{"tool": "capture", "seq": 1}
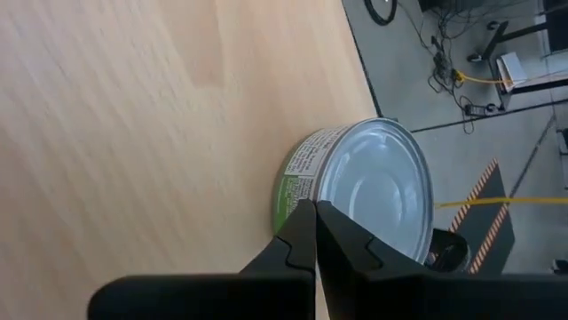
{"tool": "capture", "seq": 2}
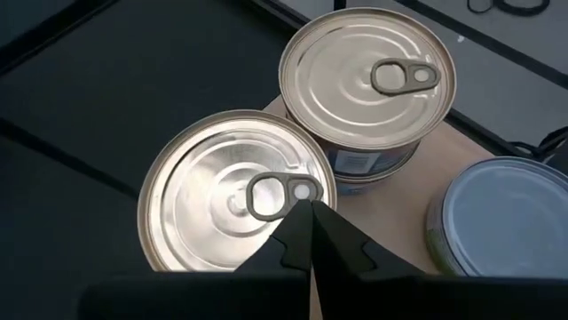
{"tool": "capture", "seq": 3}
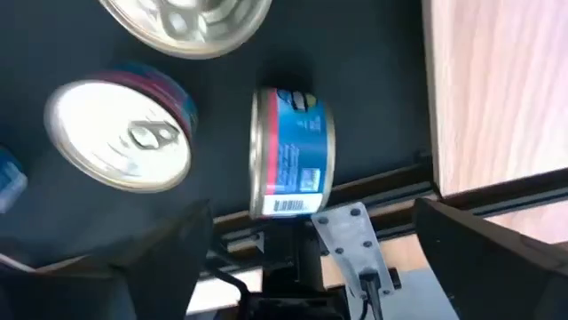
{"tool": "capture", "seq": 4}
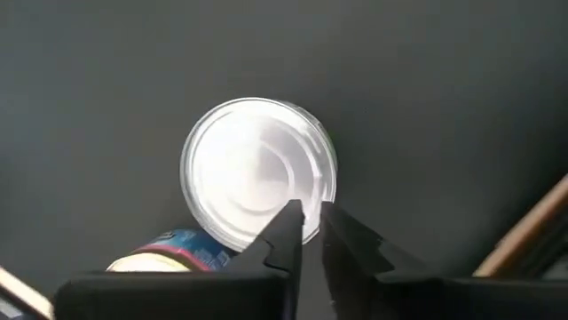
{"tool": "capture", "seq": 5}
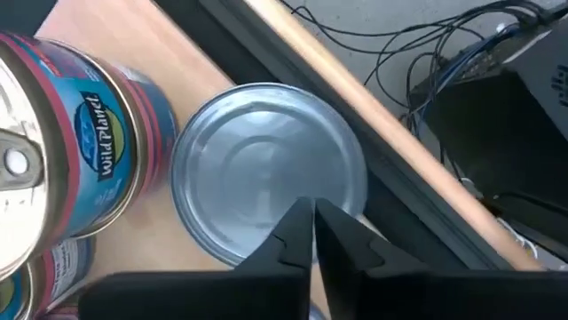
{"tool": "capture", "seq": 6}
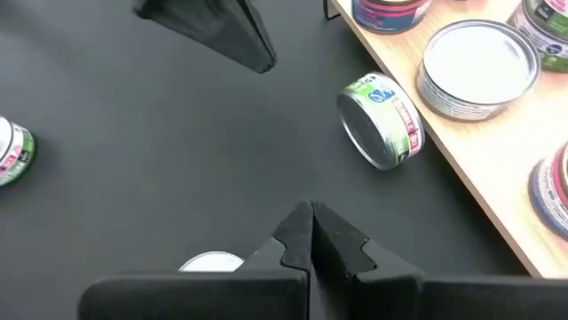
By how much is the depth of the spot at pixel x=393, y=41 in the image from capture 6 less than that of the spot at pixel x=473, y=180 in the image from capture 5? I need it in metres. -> 0.530
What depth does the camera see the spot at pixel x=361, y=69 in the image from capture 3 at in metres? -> 0.196
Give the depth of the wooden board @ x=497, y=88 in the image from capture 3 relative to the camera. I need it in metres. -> 0.159
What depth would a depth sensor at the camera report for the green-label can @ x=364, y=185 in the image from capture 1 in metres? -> 0.136
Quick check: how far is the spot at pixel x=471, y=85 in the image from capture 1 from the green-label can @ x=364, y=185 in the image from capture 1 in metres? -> 2.599
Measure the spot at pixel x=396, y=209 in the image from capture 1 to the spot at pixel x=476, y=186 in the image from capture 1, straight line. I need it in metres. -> 2.648
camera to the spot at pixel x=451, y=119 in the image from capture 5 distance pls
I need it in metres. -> 0.699
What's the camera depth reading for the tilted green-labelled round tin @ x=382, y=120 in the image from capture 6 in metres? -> 0.232
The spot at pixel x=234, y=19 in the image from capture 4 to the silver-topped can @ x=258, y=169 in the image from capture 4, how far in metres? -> 0.092
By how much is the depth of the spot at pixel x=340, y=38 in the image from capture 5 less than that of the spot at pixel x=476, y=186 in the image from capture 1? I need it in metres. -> 1.399
